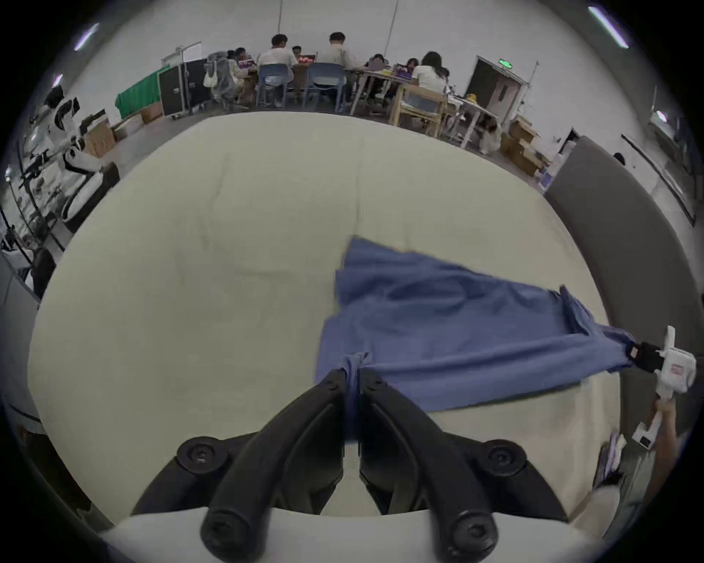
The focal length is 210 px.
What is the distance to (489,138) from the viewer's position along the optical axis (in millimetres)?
2471

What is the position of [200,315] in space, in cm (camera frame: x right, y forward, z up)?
(-19.1, 21.7, -4.2)

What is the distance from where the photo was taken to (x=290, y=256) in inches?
11.26

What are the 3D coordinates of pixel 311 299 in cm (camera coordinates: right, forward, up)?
(-5.1, 25.6, -2.1)

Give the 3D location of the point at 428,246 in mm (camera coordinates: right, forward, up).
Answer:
(132, 343, 62)

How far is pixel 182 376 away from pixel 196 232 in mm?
234

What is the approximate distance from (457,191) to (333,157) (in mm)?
341

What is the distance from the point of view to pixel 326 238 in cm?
31.4

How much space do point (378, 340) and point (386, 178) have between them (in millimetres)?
400

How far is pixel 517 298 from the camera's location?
31.2cm

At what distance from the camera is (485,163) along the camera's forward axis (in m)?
0.760

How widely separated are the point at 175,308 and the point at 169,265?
0.275ft

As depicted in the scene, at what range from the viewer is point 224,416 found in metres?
0.164

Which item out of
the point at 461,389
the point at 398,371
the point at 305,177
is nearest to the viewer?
the point at 398,371

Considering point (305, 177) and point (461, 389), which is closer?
point (461, 389)

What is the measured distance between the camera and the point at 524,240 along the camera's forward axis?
44.1cm

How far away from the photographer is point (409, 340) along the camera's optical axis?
19.7 centimetres

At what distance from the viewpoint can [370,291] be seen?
271mm

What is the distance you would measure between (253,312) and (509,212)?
71.8 cm

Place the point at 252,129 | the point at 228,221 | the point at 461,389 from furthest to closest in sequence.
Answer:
1. the point at 252,129
2. the point at 228,221
3. the point at 461,389

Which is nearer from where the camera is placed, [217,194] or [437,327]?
[437,327]

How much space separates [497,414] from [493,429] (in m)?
0.022
